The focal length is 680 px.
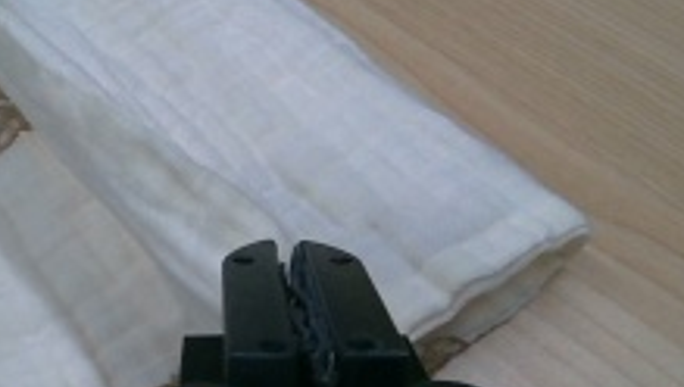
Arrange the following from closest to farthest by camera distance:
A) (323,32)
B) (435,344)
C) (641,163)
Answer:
(435,344)
(641,163)
(323,32)

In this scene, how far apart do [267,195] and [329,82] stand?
0.145 ft

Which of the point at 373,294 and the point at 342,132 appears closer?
the point at 373,294

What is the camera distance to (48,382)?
5.56 inches

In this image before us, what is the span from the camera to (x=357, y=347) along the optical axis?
7.8cm

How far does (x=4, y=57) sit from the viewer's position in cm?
18.5

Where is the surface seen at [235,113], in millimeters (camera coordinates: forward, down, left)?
(197, -23, 31)

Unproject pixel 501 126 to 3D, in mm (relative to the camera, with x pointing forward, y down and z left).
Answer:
(202, -18, -43)

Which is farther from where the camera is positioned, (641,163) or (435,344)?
(641,163)

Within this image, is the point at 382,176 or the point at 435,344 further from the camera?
the point at 382,176

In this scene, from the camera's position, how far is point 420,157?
0.188 m

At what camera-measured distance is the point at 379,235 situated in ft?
0.564

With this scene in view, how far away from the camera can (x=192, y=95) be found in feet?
0.657

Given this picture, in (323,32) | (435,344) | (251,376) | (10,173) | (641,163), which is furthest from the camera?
(323,32)

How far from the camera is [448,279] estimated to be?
16.1 centimetres

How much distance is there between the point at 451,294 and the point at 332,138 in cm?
5.9

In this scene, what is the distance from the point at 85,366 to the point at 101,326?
11mm

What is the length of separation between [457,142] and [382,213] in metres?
0.032

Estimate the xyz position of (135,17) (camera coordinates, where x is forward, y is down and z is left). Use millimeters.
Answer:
(219, -58, 67)

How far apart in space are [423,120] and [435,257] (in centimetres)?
4.6

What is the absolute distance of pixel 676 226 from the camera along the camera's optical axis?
18.6 centimetres

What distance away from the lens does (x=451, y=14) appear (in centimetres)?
23.0

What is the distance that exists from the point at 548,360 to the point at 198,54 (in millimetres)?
132
